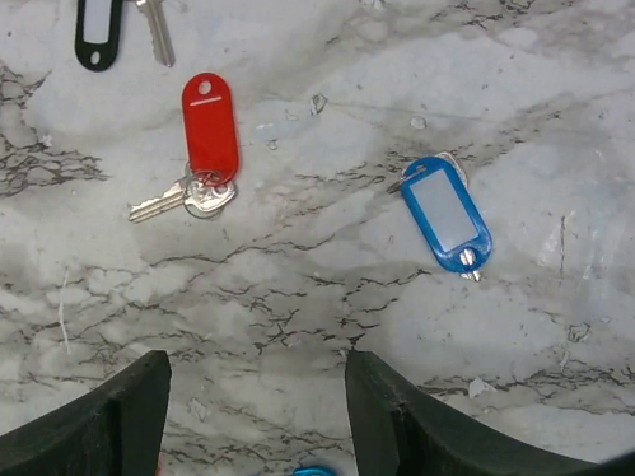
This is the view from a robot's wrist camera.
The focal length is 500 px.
If a scanner read the photo column by column starting from the right, which would it reach first: the red-tagged key at (208, 96) or the blue tag at (451, 223)?
the blue tag
Which side of the red-tagged key at (208, 96) is the blue tag at (451, 223) not on, left or right?
left
Working up from the photo's lower edge, would the blue tag at (451, 223) be met later than the red-tagged key at (208, 96)?
no
